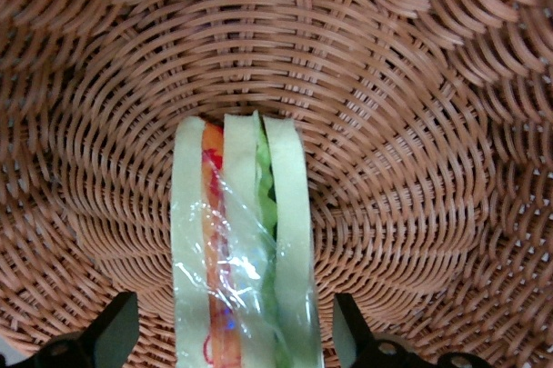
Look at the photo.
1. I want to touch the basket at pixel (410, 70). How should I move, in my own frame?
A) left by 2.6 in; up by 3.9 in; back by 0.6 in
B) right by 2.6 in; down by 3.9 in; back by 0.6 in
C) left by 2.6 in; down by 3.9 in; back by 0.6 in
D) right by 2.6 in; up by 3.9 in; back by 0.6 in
D) right by 2.6 in; up by 3.9 in; back by 0.6 in
